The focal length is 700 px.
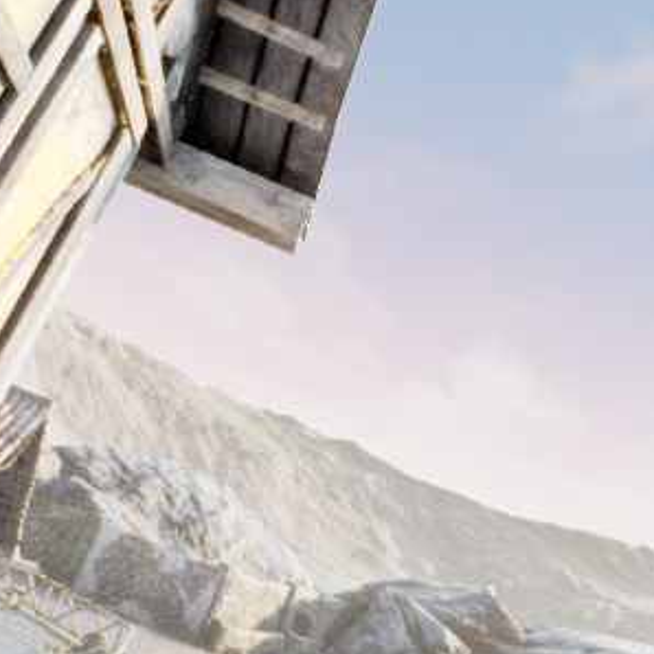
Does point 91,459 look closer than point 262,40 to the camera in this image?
No

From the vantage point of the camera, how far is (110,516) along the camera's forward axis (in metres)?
32.3

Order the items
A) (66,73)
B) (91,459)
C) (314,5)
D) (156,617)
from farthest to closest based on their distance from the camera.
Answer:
(91,459), (156,617), (314,5), (66,73)

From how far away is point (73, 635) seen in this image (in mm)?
22163

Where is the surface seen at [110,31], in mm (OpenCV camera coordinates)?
(-771, -1061, 2554)

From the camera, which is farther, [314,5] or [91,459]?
[91,459]

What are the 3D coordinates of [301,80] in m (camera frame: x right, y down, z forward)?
(-0.12, -1.28, 3.65)

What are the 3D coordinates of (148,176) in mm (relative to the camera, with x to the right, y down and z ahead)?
(-932, -791, 3726)

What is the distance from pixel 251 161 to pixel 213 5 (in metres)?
0.79

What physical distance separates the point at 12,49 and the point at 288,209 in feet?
6.11

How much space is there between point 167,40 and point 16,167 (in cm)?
121

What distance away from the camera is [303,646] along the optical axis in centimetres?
3521

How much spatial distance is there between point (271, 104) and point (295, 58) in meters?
0.26

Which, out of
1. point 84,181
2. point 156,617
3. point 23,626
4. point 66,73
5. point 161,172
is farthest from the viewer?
point 156,617

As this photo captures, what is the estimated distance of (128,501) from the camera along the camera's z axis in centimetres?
3693

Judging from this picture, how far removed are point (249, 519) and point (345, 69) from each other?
4473cm

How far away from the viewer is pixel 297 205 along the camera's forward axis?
12.4 ft

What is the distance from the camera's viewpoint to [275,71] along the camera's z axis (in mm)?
3648

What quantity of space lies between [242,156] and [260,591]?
31.7 meters

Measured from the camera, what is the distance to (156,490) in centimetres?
3934

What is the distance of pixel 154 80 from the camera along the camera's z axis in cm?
306

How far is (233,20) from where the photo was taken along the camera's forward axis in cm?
353
